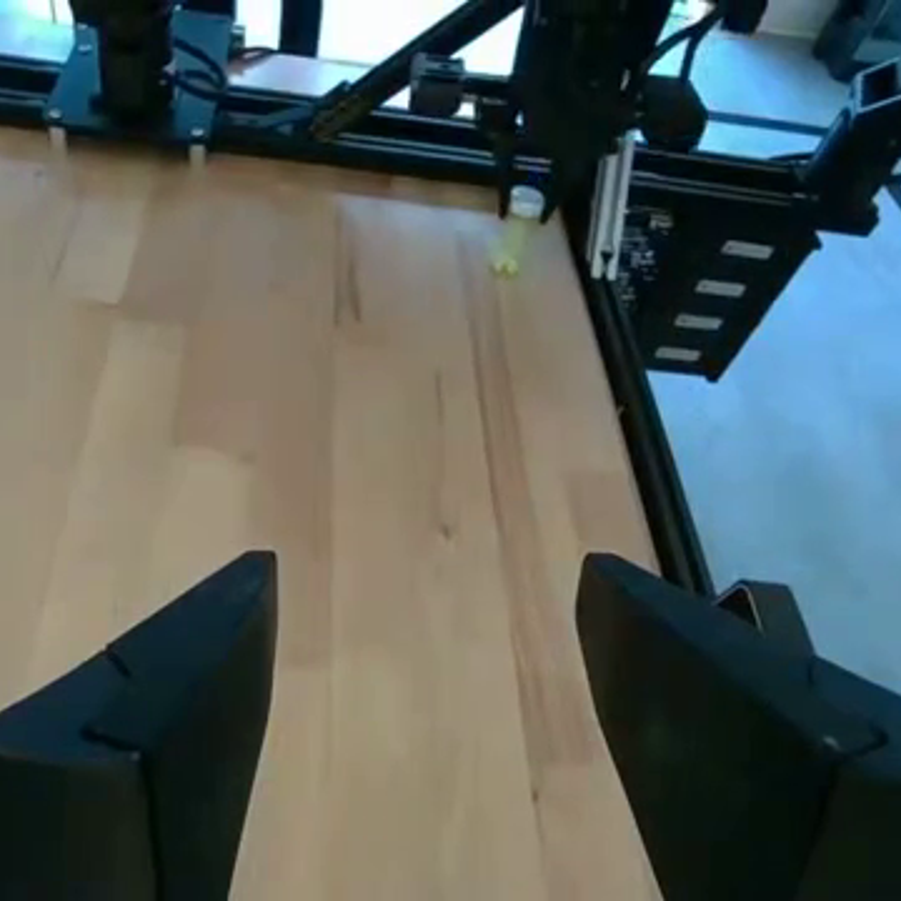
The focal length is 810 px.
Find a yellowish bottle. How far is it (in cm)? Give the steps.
Position in the image: (529, 201)
Edges: (503, 273), (531, 188)
Apparent size = √((531 - 503)² + (273 - 188)²) = 89 px
True size ≈ 6.5 cm
Depth = focal length · true size / apparent size = 810 · 6.5 / 89 = 59.2 cm
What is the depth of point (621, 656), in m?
0.092
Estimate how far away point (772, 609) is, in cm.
38.7
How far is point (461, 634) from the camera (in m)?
0.419
